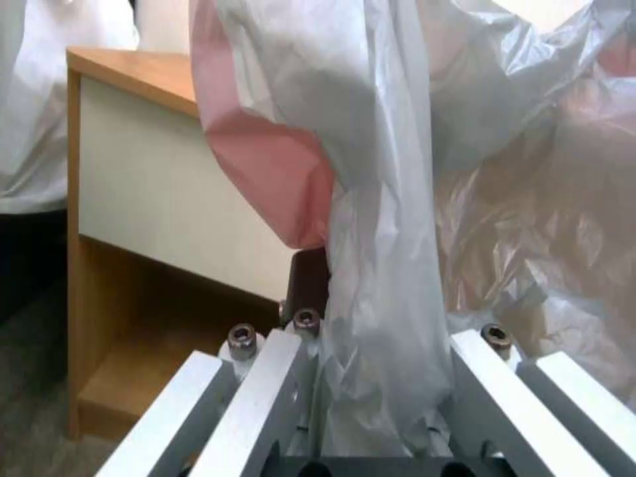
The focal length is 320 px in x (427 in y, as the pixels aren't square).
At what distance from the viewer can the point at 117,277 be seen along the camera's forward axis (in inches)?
20.20

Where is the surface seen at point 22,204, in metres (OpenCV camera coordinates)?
(-0.350, -0.030, 0.380)

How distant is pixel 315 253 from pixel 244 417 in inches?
2.75

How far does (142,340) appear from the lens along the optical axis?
58.6 cm

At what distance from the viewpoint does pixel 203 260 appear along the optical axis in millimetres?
398

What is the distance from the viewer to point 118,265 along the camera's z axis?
50.4cm

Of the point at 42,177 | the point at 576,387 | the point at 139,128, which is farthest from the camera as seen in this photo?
the point at 42,177

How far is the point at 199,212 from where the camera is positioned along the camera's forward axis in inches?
14.84

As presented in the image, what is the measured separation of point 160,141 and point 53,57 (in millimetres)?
178

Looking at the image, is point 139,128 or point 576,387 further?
point 139,128

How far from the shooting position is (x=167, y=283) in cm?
71.8

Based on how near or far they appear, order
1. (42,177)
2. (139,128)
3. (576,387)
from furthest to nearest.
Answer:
(42,177) > (139,128) > (576,387)

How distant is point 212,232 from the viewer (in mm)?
385

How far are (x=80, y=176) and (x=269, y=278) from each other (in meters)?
0.233

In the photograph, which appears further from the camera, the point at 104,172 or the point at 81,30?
the point at 81,30

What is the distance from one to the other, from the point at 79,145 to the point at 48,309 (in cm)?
41.6

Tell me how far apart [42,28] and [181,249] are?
0.823 feet

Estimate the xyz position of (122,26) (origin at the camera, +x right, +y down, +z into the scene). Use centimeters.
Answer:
(-32.6, -26.4, 53.2)

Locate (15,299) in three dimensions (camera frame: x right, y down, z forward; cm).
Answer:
(-55.0, 8.3, 58.3)

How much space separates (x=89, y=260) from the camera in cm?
42.3

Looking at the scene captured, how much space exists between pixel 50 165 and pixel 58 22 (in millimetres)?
133

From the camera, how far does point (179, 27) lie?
2.033 ft
